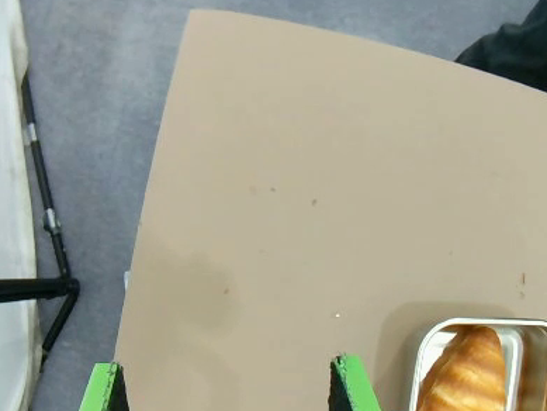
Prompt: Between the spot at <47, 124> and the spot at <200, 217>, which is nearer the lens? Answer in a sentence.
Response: Weighing the spot at <200, 217> against the spot at <47, 124> for camera distance, the nearer is the spot at <200, 217>.

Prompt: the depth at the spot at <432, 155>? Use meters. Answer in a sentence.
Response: The camera is separated from the spot at <432, 155> by 0.41 m.

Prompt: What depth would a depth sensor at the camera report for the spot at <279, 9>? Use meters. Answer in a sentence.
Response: From where the picture was taken, the spot at <279, 9> is about 1.67 m away.

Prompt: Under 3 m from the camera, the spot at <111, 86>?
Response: yes

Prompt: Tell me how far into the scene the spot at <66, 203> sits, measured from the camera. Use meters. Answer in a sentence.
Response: The distance between the lens and the spot at <66, 203> is 1.54 m.

